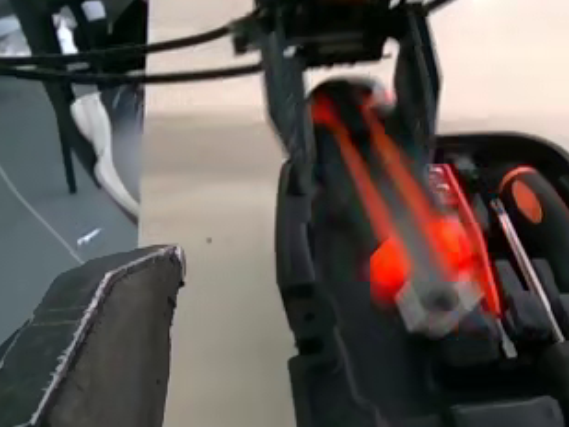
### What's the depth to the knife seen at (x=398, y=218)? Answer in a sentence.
The depth is 21.9 centimeters.

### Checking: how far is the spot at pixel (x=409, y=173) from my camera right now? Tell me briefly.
About 23.5 centimeters.

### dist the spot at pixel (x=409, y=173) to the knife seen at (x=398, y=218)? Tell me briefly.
Close to 2.2 centimeters.

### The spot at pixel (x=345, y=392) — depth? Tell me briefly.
22.8 centimeters, roughly.

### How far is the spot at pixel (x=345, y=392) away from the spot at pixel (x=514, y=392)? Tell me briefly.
Roughly 6.2 centimeters in a straight line.

